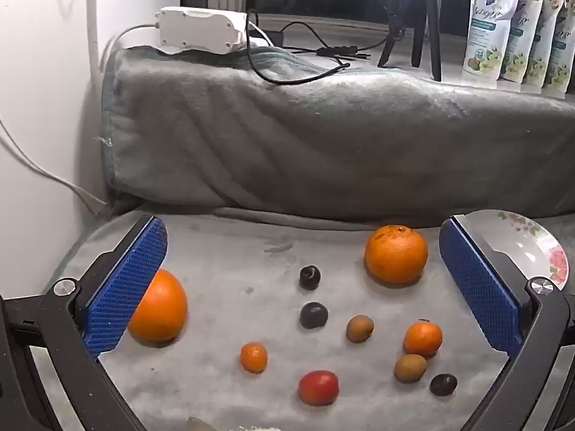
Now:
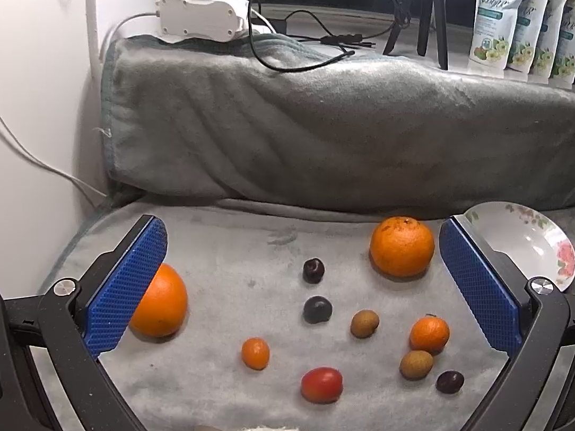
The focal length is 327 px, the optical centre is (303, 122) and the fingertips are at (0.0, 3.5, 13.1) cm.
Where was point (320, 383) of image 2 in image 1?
[317, 386]
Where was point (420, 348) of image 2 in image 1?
[414, 352]
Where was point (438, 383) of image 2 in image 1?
[432, 386]
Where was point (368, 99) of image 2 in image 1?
[362, 111]
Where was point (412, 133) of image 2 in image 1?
[405, 143]
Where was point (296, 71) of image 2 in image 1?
[292, 83]
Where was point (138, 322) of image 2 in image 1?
[138, 326]
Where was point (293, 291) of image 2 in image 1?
[289, 297]
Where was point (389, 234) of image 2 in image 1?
[383, 242]
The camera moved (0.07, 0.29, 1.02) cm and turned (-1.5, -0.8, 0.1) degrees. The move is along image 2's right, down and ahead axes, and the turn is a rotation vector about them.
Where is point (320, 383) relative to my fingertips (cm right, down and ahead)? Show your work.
Same point in image 1: (317, 386)
Lens distortion: too large to triangulate
Estimated depth: about 18.9 cm
Right of the camera: about 1.3 cm
Down from the camera: about 19.8 cm
From the fingertips = (right, down, depth) - fingertips = (1.3, 19.8, 18.9) - (0.0, 3.5, 13.1) = (1.3, 16.3, 5.8) cm
Would closing now pinch that exact spot? no
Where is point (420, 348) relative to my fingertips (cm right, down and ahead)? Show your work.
Same point in image 1: (414, 352)
Lens distortion: too large to triangulate
Estimated depth: about 22.5 cm
Right of the camera: about 10.4 cm
Down from the camera: about 20.0 cm
From the fingertips = (right, down, depth) - fingertips = (10.4, 20.0, 22.5) - (0.0, 3.5, 13.1) = (10.4, 16.5, 9.4) cm
Would closing now pinch that exact spot? no
